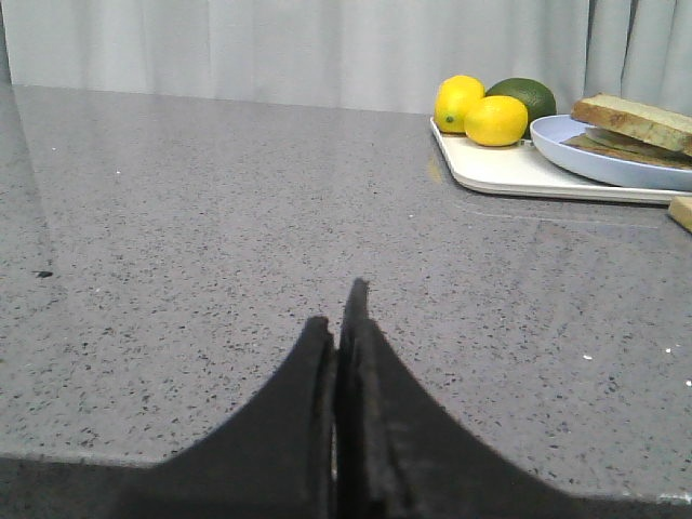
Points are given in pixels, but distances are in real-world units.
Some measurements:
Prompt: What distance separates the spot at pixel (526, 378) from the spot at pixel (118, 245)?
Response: It's about 25.0 centimetres.

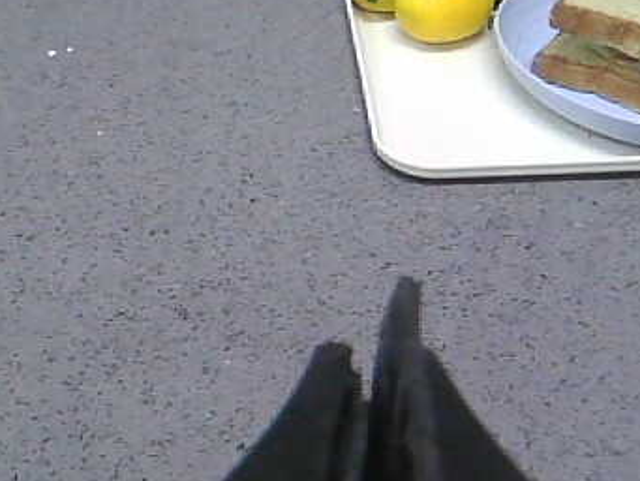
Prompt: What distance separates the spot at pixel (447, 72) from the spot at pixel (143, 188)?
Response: It's about 22.4 centimetres.

